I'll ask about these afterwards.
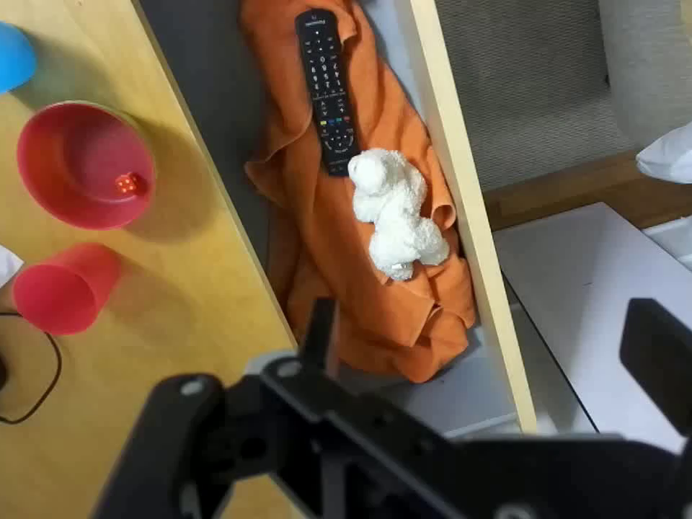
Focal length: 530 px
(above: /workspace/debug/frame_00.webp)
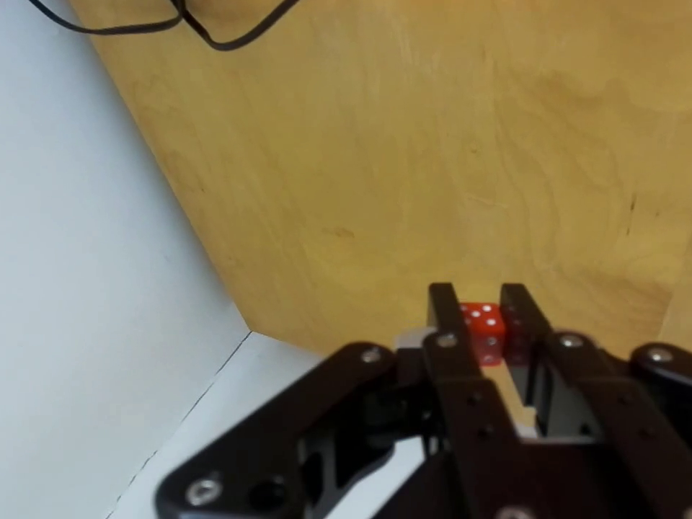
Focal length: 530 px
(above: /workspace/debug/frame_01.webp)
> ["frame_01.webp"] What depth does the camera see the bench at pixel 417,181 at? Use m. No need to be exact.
0.32
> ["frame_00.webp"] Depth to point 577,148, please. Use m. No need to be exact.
1.31
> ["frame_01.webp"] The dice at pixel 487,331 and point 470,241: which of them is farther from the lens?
point 470,241
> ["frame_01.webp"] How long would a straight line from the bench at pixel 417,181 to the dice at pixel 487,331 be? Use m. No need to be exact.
0.18
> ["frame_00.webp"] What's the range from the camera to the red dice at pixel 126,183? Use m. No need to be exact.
0.54
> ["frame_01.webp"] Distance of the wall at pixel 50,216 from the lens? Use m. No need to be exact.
0.44
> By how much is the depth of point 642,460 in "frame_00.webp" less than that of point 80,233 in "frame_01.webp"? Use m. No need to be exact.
0.37
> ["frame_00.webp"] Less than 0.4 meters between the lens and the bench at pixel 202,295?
no
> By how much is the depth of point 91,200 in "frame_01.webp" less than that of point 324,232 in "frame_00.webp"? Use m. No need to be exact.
0.32
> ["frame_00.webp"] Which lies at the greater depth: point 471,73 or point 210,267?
point 471,73
